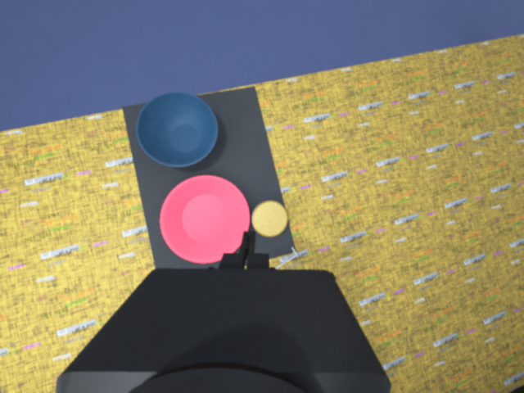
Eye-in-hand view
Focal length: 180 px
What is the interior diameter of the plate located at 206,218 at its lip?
8 inches
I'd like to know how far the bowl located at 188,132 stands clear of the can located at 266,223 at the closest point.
6 inches
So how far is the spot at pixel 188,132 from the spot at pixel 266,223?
11 inches
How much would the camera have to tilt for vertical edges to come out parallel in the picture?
82 degrees
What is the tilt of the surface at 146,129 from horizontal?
62 degrees
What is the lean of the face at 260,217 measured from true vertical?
90 degrees
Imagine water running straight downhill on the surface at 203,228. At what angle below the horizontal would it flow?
0 degrees
